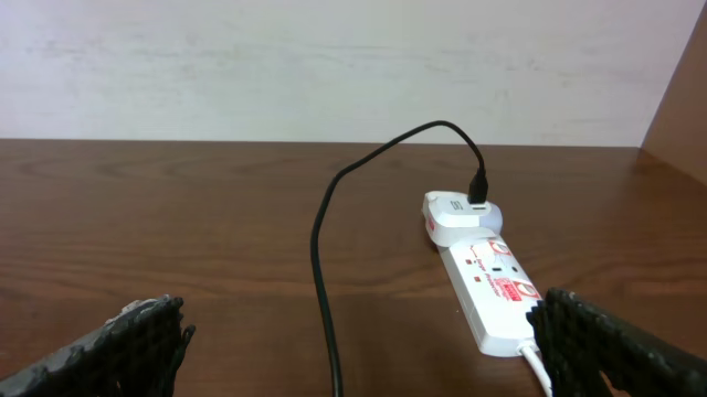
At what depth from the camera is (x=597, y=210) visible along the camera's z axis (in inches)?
18.08

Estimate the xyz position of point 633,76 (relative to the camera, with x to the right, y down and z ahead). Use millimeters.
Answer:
(465, -197, 582)

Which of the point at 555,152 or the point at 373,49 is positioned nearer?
the point at 373,49

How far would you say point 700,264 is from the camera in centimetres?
37.6

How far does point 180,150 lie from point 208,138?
49 millimetres

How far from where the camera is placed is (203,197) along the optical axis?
457mm

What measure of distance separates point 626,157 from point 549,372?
0.681 m

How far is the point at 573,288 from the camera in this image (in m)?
0.338

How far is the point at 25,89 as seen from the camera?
546 mm

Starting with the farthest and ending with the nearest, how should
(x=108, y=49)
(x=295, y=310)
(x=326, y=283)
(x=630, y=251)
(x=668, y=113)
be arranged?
(x=668, y=113)
(x=108, y=49)
(x=630, y=251)
(x=326, y=283)
(x=295, y=310)

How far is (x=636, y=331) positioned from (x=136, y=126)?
2.202ft

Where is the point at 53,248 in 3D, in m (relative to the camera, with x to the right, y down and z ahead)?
(-0.306, 0.054, 0.365)

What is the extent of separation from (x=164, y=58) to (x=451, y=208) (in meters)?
0.473

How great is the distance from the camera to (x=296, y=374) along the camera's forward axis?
0.838ft

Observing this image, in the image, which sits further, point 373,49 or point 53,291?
point 373,49

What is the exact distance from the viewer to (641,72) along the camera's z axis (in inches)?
22.75

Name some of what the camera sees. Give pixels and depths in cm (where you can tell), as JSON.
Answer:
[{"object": "socket", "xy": [493, 292], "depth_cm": 29.7}, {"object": "charger cable", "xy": [317, 266]}]

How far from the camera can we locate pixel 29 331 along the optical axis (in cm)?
28.1
